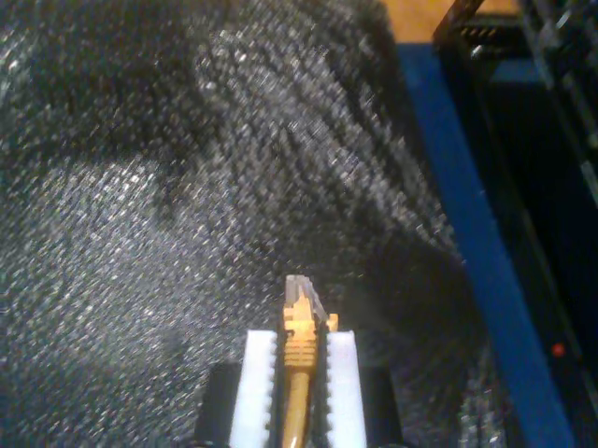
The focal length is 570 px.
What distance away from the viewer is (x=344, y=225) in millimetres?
481

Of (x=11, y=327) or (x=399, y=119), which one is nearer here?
(x=11, y=327)

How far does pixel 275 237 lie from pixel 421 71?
0.292 meters

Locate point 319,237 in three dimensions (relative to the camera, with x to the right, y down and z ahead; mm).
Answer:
(11, 13, 471)

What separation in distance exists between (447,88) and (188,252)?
0.356 metres

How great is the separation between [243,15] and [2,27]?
0.200 meters

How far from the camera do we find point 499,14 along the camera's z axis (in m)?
0.641

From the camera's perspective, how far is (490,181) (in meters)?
0.584

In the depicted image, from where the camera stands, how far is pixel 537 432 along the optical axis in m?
0.493

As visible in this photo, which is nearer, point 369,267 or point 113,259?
point 113,259

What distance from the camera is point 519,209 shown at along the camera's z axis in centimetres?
55.8

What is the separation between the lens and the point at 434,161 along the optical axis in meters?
0.590

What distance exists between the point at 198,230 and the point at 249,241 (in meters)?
0.041

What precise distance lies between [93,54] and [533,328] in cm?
45.4

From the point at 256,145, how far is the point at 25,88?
0.599ft

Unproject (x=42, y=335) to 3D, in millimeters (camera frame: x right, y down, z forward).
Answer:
(-178, 77, 388)

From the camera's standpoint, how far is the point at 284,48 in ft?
1.720

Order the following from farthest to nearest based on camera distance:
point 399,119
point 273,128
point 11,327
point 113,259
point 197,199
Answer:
point 399,119, point 273,128, point 197,199, point 113,259, point 11,327

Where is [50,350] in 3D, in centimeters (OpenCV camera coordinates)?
(-17.2, 8.7, 38.7)

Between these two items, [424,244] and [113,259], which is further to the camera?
[424,244]

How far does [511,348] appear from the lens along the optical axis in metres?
0.520

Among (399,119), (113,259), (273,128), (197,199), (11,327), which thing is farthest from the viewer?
(399,119)

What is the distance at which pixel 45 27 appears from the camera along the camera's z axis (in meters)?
0.464
